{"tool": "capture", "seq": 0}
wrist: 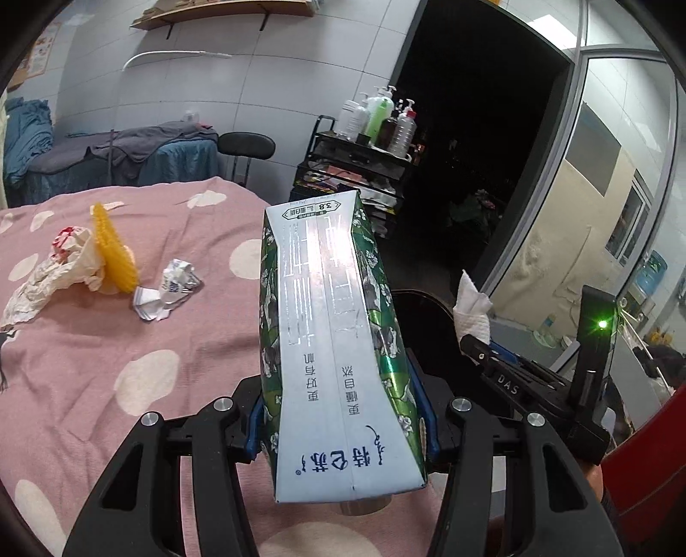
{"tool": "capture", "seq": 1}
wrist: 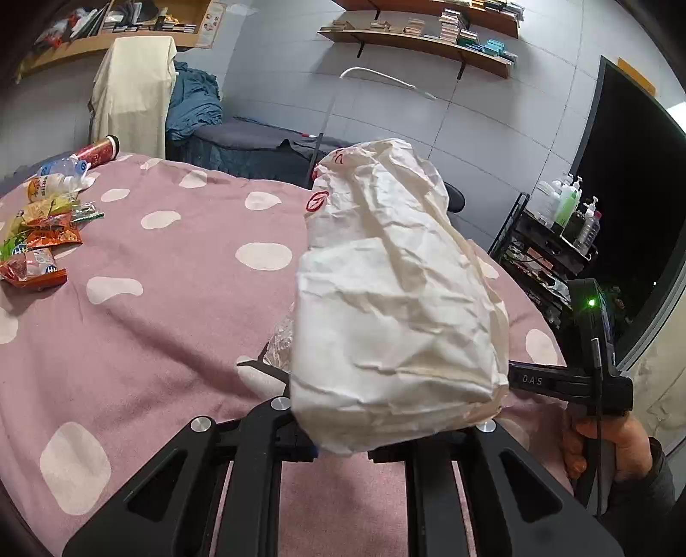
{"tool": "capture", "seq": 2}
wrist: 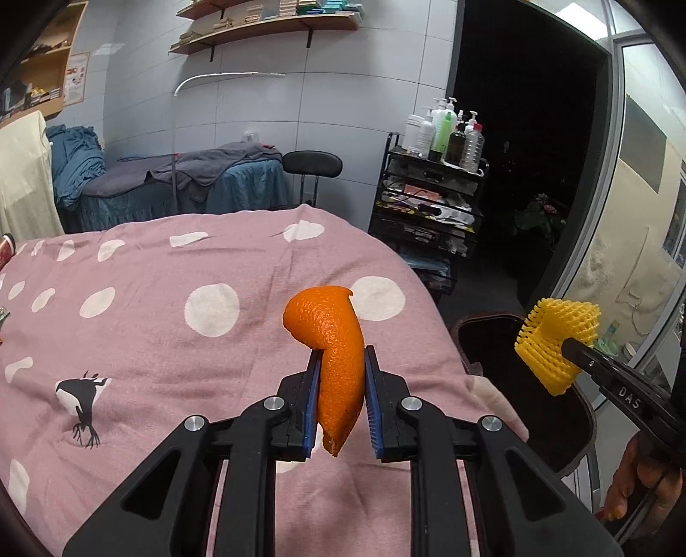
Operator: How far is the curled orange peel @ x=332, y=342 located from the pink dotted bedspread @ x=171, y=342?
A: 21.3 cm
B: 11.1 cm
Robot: A
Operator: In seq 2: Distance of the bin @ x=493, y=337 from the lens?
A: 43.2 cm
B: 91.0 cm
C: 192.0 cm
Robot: A
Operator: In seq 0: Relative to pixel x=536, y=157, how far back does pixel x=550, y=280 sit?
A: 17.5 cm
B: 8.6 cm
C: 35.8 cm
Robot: C
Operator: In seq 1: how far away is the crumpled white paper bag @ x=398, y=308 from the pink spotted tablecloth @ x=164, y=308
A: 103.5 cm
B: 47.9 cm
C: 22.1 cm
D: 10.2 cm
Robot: C
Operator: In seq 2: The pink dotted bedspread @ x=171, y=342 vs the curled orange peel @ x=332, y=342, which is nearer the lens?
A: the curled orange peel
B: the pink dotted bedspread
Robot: A
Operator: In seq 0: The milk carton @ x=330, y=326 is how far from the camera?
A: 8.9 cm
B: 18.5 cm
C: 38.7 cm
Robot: A
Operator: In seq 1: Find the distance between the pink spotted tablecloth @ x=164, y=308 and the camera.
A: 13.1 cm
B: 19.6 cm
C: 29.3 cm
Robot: B
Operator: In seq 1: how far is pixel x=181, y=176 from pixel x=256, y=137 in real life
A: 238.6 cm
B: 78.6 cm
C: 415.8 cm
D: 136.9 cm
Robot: B
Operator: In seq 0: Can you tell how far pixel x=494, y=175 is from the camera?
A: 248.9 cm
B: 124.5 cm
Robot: A
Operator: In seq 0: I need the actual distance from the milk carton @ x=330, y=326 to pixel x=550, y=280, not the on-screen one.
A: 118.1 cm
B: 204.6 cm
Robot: B
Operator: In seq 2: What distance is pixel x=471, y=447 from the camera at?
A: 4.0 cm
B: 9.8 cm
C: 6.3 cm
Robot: C
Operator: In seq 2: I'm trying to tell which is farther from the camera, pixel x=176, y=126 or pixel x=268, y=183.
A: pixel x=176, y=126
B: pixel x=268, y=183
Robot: A
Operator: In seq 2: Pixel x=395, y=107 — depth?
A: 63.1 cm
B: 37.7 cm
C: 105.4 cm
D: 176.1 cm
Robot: C
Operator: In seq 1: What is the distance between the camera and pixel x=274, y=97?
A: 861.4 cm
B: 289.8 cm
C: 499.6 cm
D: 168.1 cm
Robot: D
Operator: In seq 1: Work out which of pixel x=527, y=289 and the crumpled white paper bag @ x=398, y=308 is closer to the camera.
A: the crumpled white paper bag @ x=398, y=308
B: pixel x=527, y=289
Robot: A
